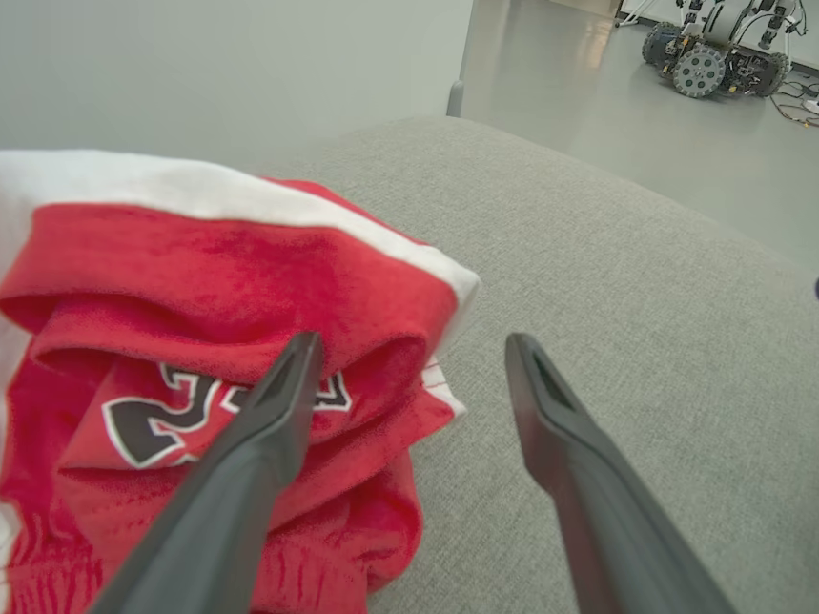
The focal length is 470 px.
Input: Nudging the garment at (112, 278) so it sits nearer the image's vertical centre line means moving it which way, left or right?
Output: Right
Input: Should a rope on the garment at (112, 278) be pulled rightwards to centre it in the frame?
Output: Yes
